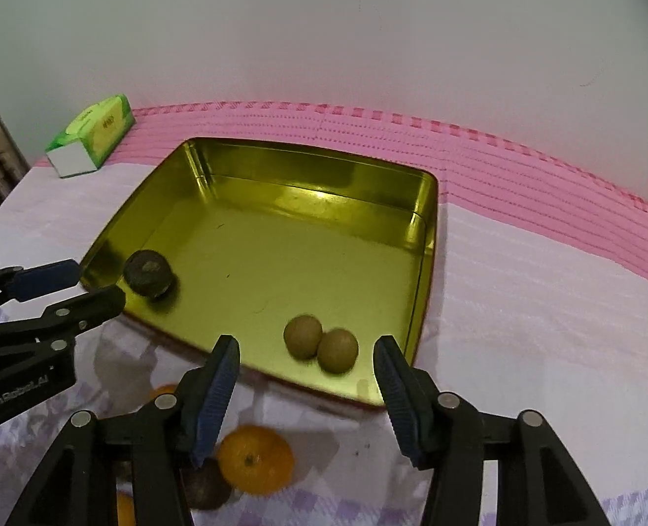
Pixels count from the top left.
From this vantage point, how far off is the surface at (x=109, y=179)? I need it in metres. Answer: 0.315 meters
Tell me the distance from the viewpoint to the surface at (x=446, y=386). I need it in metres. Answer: 0.175 meters
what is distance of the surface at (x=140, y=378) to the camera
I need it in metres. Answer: 0.178 meters
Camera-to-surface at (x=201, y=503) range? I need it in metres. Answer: 0.118 meters
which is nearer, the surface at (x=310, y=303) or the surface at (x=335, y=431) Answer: the surface at (x=335, y=431)
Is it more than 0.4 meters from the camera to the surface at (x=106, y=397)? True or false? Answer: false
